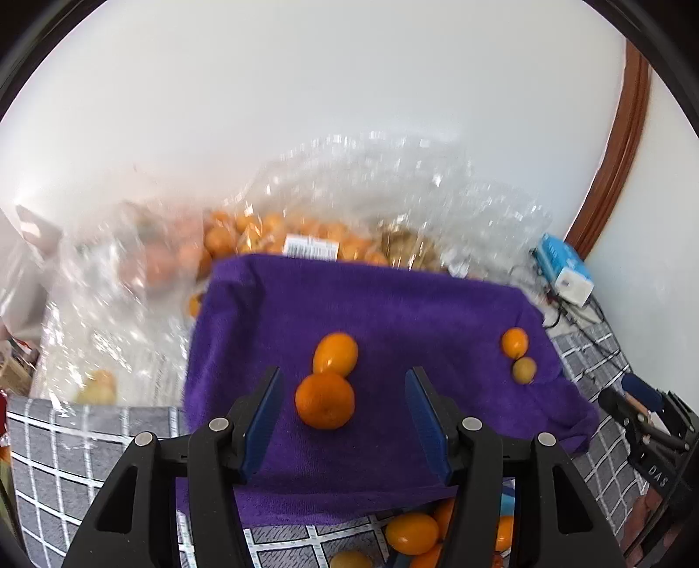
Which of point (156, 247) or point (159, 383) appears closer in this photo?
point (159, 383)

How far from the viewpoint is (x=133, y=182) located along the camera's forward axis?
0.256m

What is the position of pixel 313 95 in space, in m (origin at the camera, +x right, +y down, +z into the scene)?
(-0.037, -0.245, 0.246)

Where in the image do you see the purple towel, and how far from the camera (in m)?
[393,306], 0.273 m

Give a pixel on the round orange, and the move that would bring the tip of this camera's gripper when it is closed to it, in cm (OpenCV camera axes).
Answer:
[324, 400], offset (-1.2, 2.6, 2.9)

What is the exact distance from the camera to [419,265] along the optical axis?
0.952ft

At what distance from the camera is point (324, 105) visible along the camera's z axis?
25.8cm

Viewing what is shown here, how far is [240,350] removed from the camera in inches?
7.53

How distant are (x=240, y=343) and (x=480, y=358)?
227mm

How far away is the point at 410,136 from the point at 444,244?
15.6 cm

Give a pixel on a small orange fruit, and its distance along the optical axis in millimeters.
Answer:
(514, 341), 241 millimeters

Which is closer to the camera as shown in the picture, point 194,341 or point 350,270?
point 194,341

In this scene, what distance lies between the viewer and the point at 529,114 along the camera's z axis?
0.906 ft

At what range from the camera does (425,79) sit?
243 millimetres

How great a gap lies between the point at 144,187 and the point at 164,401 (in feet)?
0.954

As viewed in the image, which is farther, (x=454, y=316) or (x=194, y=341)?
(x=454, y=316)

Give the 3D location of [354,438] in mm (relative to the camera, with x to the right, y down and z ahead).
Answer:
(7, 96, 174)

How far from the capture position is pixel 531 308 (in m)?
0.275

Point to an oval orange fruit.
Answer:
(335, 354)

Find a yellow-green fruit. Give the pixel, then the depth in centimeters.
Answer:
[524,369], 22.1 centimeters

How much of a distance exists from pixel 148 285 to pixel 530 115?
56.5 cm

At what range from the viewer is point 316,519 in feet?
0.386
